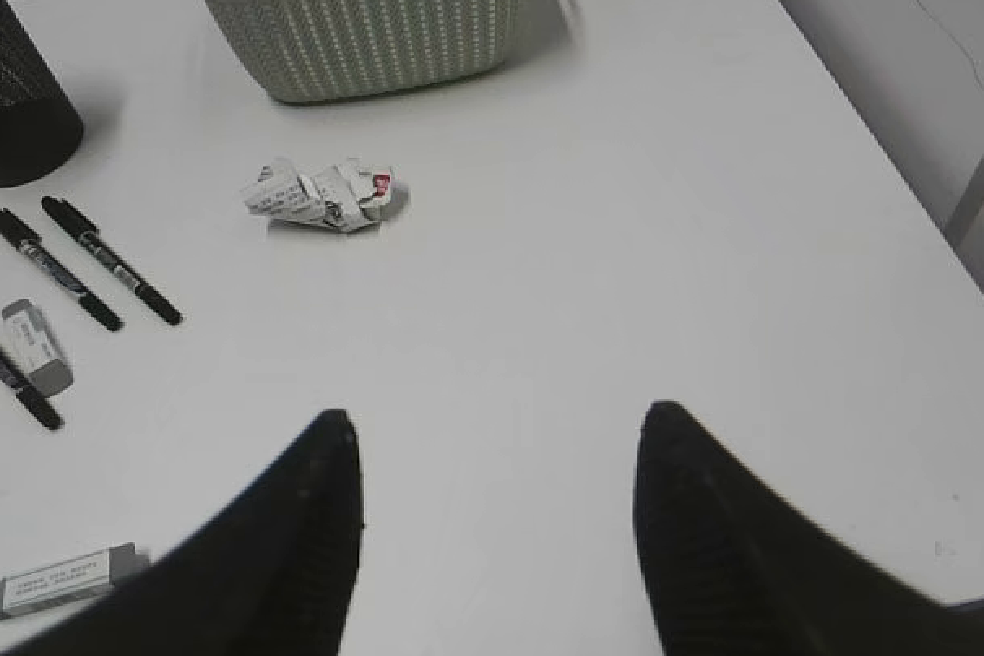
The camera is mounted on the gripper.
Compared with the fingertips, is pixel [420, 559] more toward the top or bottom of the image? Bottom
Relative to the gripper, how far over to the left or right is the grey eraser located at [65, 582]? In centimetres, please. Left: 17.3cm
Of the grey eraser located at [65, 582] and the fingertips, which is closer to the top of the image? The fingertips
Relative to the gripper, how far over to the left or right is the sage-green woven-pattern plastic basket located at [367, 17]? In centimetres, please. Left: 6.8cm
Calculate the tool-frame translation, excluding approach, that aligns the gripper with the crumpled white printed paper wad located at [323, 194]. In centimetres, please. Left: 9.0cm, down: 5.2cm
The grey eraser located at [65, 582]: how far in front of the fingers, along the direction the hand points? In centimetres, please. 15.4cm
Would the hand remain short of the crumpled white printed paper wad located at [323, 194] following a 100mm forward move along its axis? Yes
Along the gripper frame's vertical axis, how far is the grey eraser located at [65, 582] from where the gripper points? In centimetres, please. Down: 16.4cm
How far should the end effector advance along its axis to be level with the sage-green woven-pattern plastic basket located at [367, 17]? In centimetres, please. 38.4cm
